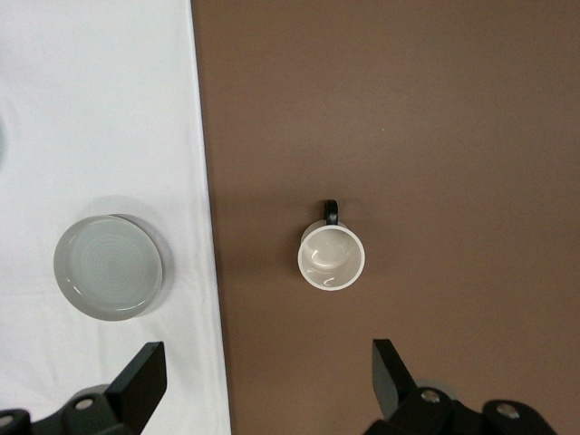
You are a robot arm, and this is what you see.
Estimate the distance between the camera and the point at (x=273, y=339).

The camera is separated from the point at (x=273, y=339) by 61.0 cm.

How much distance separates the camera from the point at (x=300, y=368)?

The range from the camera to the point at (x=300, y=368) is 61.7 cm.

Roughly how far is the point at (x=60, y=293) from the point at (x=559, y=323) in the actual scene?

A straight line from the point at (x=60, y=293) to the point at (x=559, y=323) would be 85.9 cm long.

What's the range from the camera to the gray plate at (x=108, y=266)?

From where the picture was taken, the gray plate at (x=108, y=266) is about 59.6 cm away.

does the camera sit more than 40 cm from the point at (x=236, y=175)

Yes

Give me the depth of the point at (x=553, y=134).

The estimated depth of the point at (x=553, y=134) from the camera is 53.2 cm.

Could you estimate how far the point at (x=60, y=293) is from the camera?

The distance from the camera to the point at (x=60, y=293) is 61.2 cm.

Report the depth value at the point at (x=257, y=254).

The depth at the point at (x=257, y=254) is 58.5 cm.

